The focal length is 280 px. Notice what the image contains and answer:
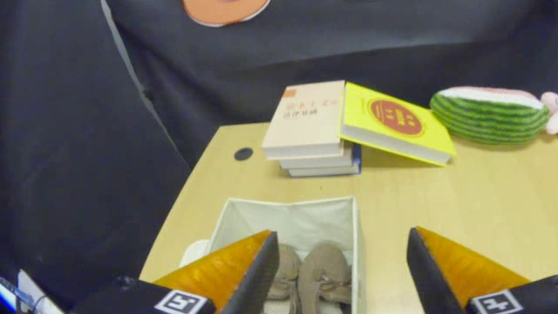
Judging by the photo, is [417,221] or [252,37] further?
[252,37]

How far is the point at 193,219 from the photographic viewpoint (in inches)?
25.07

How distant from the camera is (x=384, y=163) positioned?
1.976ft

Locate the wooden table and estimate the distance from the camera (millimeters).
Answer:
(525,214), 378 millimeters

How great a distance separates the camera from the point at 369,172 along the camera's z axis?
0.60m

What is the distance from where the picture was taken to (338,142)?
1.759 ft

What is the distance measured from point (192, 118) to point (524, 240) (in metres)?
1.05

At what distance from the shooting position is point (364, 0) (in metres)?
0.62

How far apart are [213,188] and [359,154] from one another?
1.206 ft

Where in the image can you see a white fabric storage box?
[299,216]

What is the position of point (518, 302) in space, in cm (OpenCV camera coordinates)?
(7.0, 5.8, 5.4)

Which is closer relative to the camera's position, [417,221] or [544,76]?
[417,221]

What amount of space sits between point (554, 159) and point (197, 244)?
0.83 m

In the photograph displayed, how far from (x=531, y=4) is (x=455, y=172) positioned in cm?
65.3

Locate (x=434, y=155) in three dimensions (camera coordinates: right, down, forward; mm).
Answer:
(321, 2, 531)

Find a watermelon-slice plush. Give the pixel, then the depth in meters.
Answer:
(489,114), 0.477 meters

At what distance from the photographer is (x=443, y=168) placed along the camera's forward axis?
0.53 m

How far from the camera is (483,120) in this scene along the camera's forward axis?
49.2 centimetres

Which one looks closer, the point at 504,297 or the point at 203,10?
the point at 504,297

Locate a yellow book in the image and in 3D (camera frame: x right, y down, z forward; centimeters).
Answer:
(395, 123), at (24.1, -7.8, 55.3)

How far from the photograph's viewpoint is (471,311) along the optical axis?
63 mm
